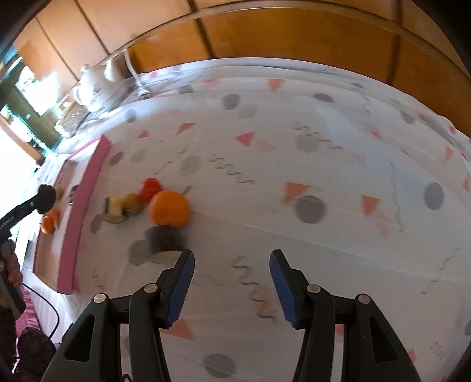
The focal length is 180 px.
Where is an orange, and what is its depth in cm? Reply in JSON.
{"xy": [169, 208], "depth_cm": 16.0}
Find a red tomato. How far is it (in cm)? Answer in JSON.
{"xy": [151, 186], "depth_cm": 19.2}
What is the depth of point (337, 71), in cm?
22.1
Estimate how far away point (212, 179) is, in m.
0.201
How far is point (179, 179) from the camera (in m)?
0.213
